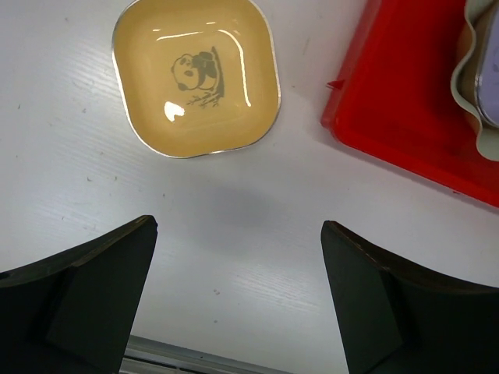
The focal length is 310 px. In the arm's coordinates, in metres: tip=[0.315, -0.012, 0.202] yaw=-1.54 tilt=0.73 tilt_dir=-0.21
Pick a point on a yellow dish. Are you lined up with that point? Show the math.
Yellow dish: pixel (196, 70)
Spot straight below the gripper: (208, 174)
Offset right in the picture: about -0.011 m
Offset up in the picture: about 0.105 m
Picture right, in the arm's axes = (cos(yaw), sin(yaw)) = (cos(-1.54), sin(-1.54)) = (0.031, -1.000)
Picture up, in the arm's axes = (-sin(yaw), cos(yaw)) = (1.000, 0.031)
Move = offset right * picture right + offset up * picture up = -0.011 * (0.031, -1.000) + 0.105 * (1.000, 0.031) = (0.105, 0.014) m
Goal = tip + move = (0.315, -0.012) + (0.105, 0.014) = (0.420, 0.002) m
Length of the move = sqrt(0.105^2 + 0.014^2) = 0.106 m
Lined up (within 0.02 m)? 0.106 >= 0.02, so no
